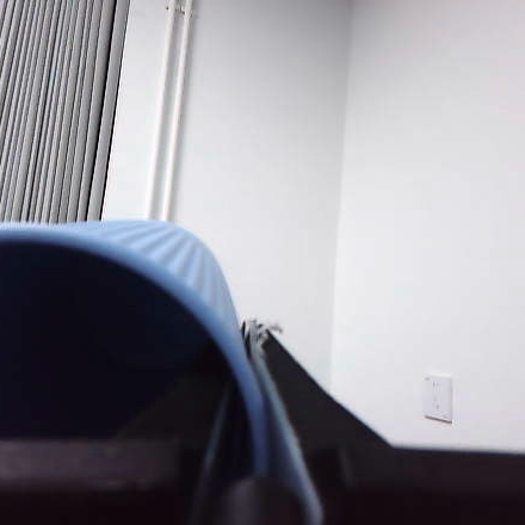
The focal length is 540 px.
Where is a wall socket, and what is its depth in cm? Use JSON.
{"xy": [438, 397], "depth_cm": 117.9}
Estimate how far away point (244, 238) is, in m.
1.57
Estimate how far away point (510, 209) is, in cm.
107.9
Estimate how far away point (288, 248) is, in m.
1.62
